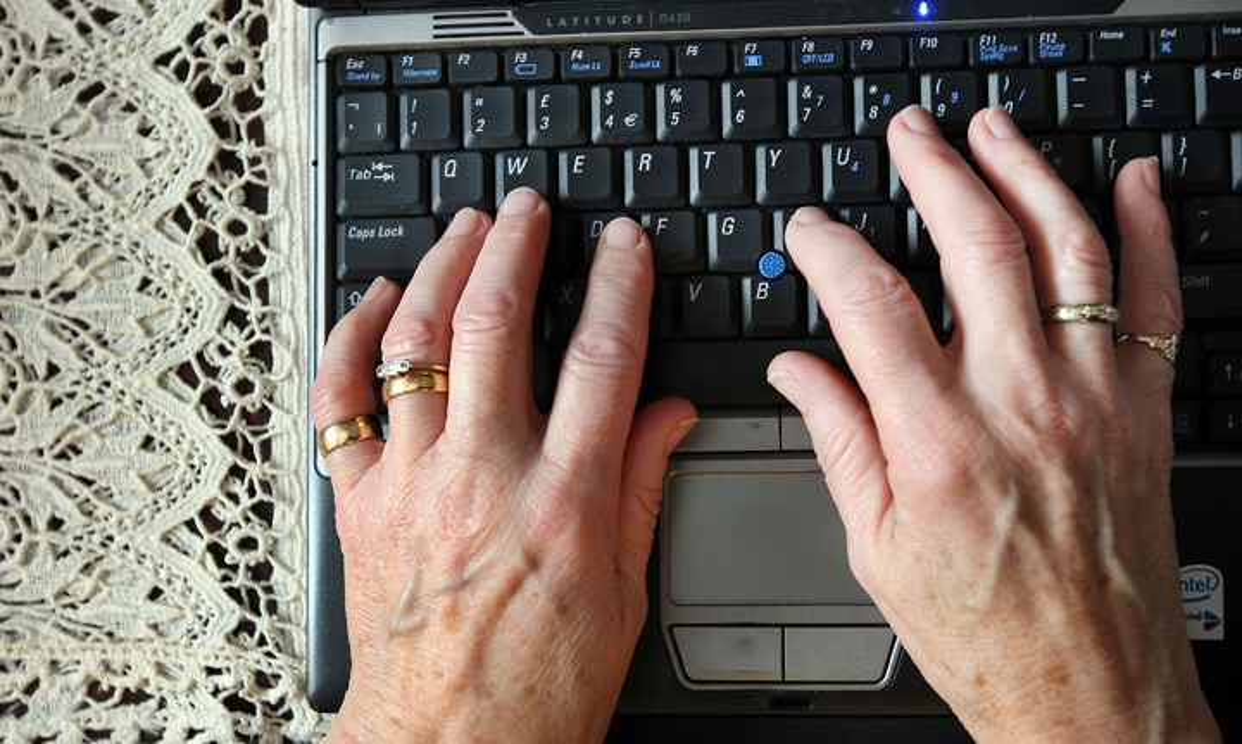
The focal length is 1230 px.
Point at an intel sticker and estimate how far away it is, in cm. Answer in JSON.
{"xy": [1203, 603], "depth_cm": 35.7}
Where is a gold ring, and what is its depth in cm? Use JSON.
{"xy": [1082, 313], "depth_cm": 33.1}
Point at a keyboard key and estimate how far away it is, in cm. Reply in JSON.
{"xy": [380, 187], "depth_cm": 35.8}
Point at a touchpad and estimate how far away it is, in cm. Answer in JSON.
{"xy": [756, 541], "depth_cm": 36.0}
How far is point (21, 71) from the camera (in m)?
0.406
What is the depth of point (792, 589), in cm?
35.9
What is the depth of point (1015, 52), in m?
0.354
